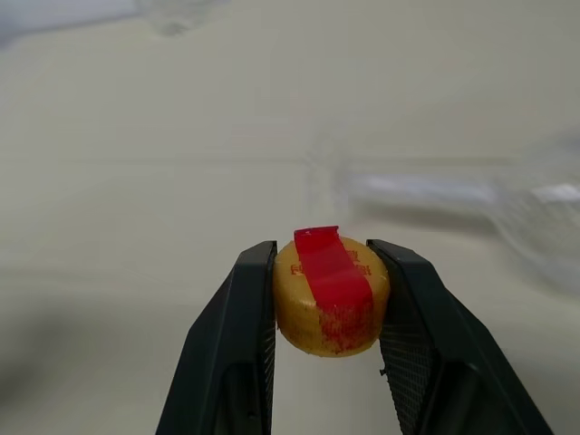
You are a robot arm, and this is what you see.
Between point (273, 295) and the yellow-orange cap near (333, 294), the distance is 0.6 in.
The distance between the lens and the yellow-orange cap near (333, 294) is 2.8 in.
The distance separating point (326, 242) and point (452, 303) is roughly 1.2 in.
In this image, the depth of point (419, 304) is roughly 2.6 in.
From where the picture was taken, point (385, 324) is about 3.2 in away.
